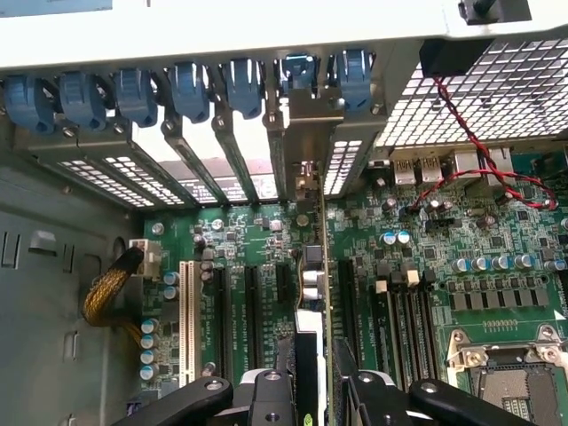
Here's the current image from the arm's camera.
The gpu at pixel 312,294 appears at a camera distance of 16.2 centimetres.
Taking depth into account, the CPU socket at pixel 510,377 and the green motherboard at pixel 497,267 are 6.7 centimetres apart.
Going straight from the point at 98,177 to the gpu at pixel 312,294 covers 12.0 centimetres.
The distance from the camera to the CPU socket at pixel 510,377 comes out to 21.2 centimetres.
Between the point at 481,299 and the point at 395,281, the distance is 6.0 centimetres.
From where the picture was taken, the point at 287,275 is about 22.9 centimetres away.
